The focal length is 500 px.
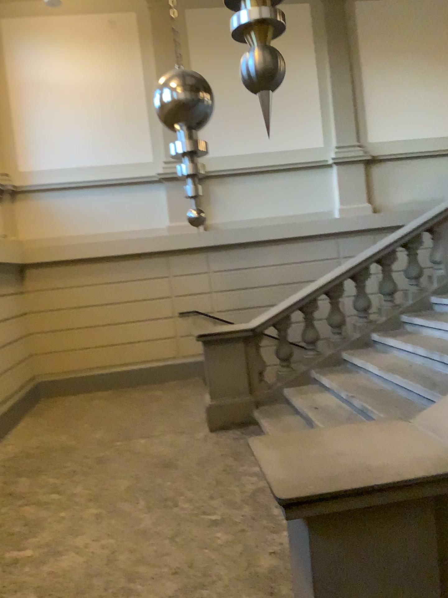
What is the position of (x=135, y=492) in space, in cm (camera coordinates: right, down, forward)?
(-64, 147, 366)

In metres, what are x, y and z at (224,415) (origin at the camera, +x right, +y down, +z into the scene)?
(0.01, 1.20, 4.83)

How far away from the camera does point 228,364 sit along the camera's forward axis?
4941 millimetres

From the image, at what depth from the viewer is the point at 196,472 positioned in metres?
3.91

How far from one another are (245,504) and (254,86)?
105 inches

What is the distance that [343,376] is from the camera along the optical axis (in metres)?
4.84

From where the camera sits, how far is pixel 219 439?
4.59 metres

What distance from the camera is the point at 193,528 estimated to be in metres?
3.07

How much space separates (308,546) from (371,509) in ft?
0.71

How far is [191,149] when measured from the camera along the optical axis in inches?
186

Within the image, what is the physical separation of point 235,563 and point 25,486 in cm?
211

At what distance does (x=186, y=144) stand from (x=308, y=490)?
3902 mm

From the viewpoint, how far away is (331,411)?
413 centimetres

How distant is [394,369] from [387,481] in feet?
9.93

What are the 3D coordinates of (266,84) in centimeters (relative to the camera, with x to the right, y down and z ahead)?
(14, -67, 160)

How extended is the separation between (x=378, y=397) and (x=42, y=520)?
102 inches

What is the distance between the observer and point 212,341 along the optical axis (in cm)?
493

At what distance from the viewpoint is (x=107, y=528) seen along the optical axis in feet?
10.5
